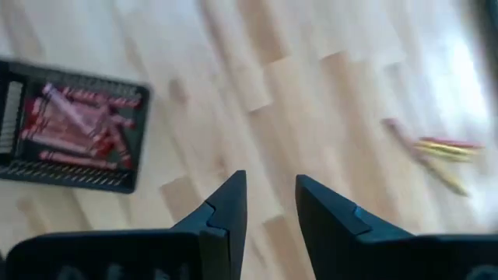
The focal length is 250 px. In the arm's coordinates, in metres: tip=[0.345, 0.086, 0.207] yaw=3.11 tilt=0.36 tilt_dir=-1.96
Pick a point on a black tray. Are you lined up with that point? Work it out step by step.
Black tray: at (23, 76)
Where the gripper would land: (239, 151)
Error right in the image ≈ -0.233 m
Error up in the image ≈ 0.083 m
Image right, in the arm's axes = (cos(yaw), sin(yaw)) = (cos(3.11), sin(3.11)) = (-1.000, 0.032)
Image up, in the arm's axes = (-sin(yaw), cos(yaw)) = (-0.032, -1.000)
Move = error right · image right + error up · image up = -0.233 · (-1.000, 0.032) + 0.083 · (-0.032, -1.000) = (0.230, -0.090) m
Goal = tip + move = (0.345, 0.086) + (0.230, -0.090) = (0.575, -0.004) m
Length of the move = √(0.230² + (-0.090)²) = 0.247 m
Lined up (within 0.02 m)? 0.247 ≥ 0.02, so no
